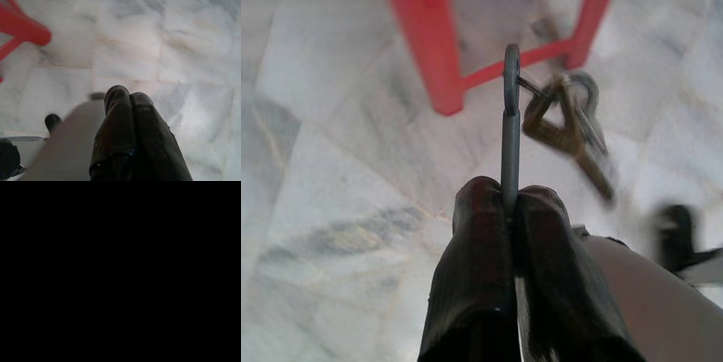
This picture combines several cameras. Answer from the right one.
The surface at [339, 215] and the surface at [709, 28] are 88 centimetres apart.
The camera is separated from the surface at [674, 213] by 62 centimetres.
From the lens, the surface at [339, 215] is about 67 centimetres away.
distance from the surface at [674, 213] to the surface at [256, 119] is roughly 92 centimetres
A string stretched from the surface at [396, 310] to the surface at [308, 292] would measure 20 centimetres.
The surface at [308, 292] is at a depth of 67 centimetres.
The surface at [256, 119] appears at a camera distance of 68 centimetres.
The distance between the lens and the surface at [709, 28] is 63 centimetres.
